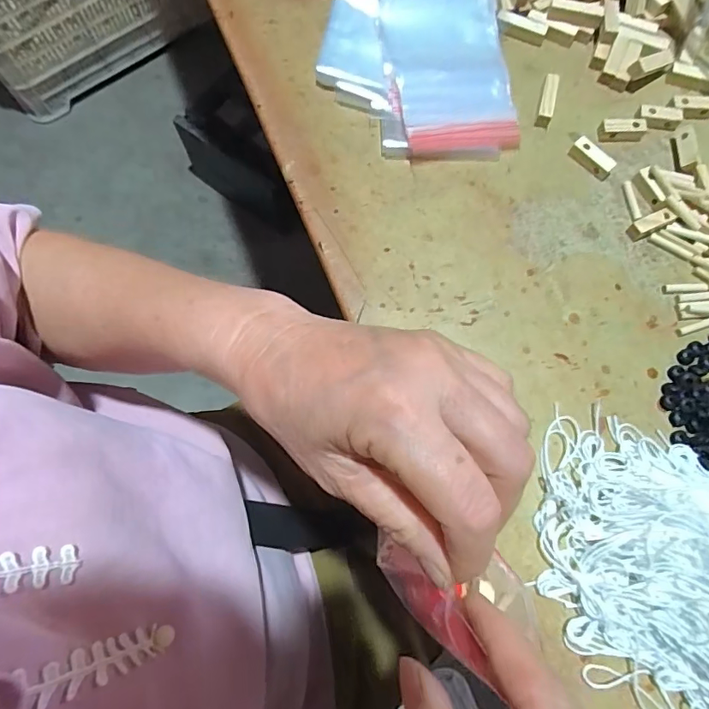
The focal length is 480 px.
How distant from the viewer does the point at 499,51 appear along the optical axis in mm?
365

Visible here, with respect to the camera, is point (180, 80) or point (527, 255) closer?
point (527, 255)

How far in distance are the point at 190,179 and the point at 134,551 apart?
3.811 feet

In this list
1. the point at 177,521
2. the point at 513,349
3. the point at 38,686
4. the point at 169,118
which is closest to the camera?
the point at 38,686

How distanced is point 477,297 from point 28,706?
0.289 meters

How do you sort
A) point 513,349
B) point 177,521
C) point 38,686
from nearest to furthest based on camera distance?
point 38,686
point 177,521
point 513,349

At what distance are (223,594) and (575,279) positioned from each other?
0.972 ft

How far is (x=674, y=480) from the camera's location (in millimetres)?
269

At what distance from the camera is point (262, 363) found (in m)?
0.193

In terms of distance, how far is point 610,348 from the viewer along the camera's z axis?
11.97 inches

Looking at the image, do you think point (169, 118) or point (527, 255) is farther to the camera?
point (169, 118)

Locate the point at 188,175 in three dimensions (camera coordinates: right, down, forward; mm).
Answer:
(-419, -452, 1206)

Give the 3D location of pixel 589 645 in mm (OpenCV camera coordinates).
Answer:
(124, 153, 251)

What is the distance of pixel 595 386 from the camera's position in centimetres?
29.6

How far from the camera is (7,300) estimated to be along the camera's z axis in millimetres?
262

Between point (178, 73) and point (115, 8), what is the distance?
0.593 ft

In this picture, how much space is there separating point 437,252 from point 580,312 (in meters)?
0.101

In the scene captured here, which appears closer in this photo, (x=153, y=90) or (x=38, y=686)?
(x=38, y=686)

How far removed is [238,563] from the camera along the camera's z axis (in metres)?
0.302

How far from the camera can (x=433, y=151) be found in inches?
13.37

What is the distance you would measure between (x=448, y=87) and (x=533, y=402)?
0.230 metres

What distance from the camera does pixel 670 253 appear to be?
0.324 m

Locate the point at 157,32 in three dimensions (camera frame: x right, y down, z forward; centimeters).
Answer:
(-49.5, -81.3, 120.2)
